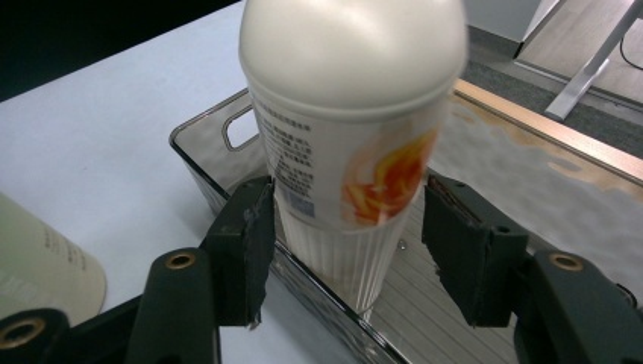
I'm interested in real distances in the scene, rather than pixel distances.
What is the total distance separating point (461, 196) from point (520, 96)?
1.436 metres

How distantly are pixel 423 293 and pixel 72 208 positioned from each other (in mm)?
272

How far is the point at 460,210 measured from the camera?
0.273 feet

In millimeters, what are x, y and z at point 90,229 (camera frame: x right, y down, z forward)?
(-174, 36, 247)

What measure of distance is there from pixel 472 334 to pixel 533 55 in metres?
1.570

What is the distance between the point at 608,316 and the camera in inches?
2.06

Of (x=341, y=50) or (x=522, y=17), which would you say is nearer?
(x=341, y=50)

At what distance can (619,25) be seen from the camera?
1.148 metres

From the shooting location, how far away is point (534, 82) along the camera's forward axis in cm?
131.2

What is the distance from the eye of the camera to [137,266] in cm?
22.8

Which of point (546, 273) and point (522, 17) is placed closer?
point (546, 273)

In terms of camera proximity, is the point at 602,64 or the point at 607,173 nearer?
the point at 607,173

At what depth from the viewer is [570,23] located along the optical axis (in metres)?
1.523

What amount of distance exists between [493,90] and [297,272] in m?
1.402

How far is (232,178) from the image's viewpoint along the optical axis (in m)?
0.245

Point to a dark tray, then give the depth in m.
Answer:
(211, 143), 0.219 m

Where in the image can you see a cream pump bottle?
(349, 137)

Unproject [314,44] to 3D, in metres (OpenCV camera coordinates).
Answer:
(-0.001, -0.033, 0.078)

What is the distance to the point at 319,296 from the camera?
0.153 meters
